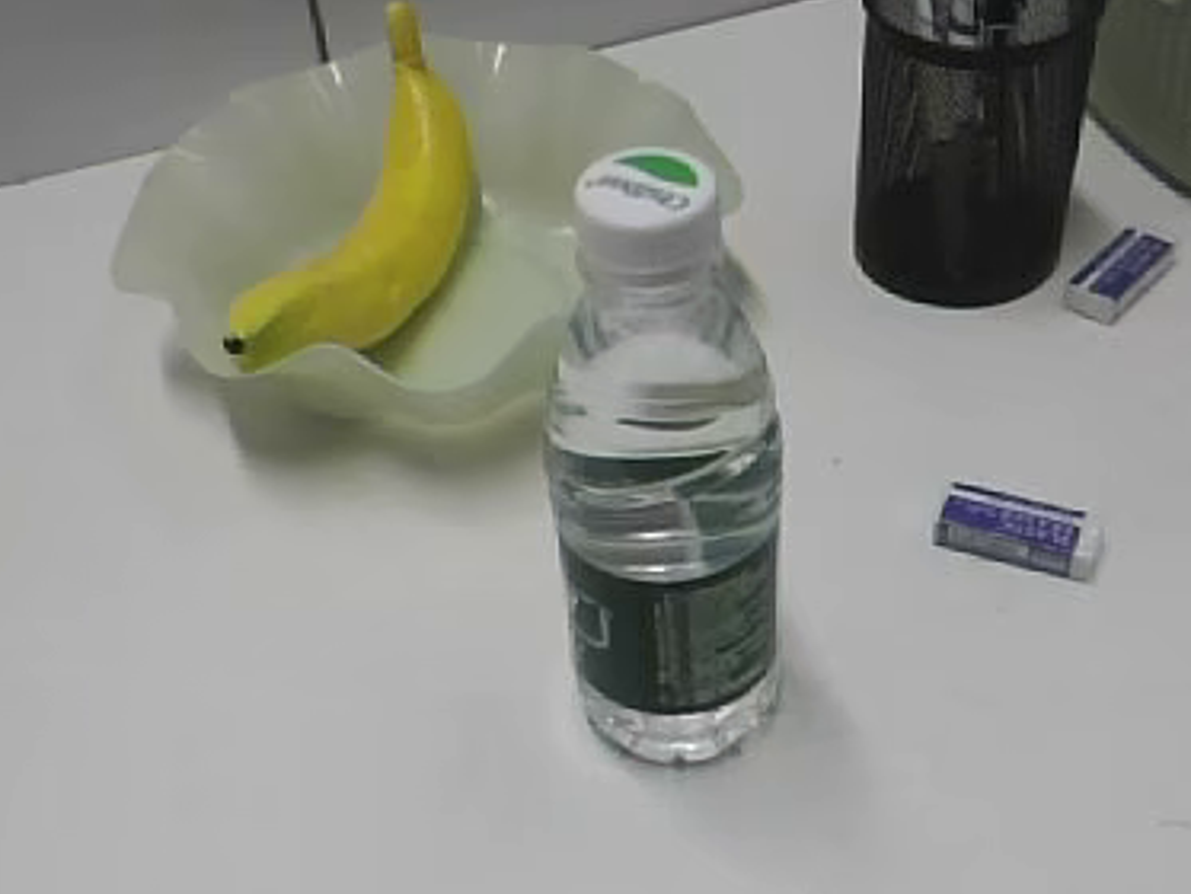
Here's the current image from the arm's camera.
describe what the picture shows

A white tabletop with a clear water bottle in front, a banana in a wavy pale green bowl behind it, and a dark cylindrical container and two small blue-and-white blocks that look like erasers on the right.

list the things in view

A banana, a pale green wavy bowl, a water bottle with a white cap, a dark cylindrical container, two small blue-and-white eraser-like blocks, and part of a greenish-grey object at the top right edge.

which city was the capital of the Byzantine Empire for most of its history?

Constantinople

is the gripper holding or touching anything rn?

No gripper is visible in the photo, and nothing appears to be held.

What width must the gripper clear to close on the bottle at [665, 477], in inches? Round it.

I'd estimate 2 in.

